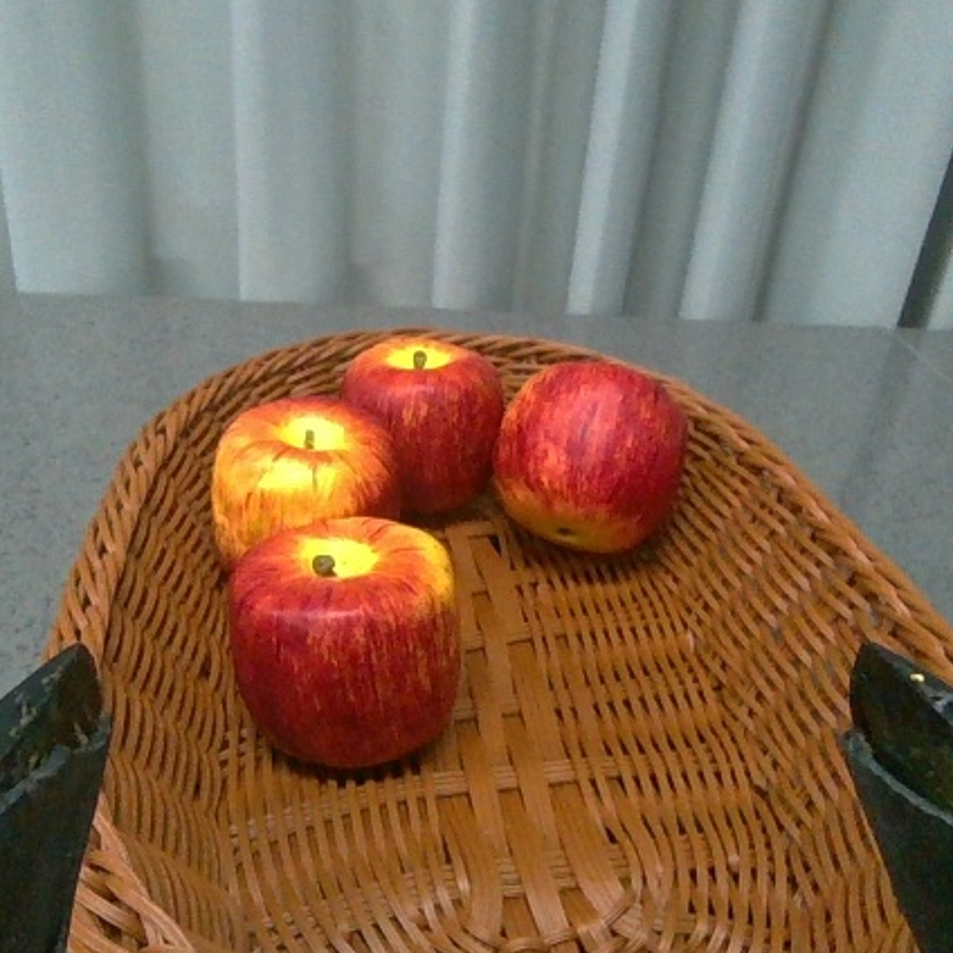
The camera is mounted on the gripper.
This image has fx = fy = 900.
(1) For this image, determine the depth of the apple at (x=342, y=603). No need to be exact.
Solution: Close to 24 centimeters.
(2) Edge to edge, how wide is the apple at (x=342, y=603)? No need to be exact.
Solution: Maybe 6 centimeters.
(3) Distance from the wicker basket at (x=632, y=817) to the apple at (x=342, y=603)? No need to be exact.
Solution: Straight line: 10 centimeters.
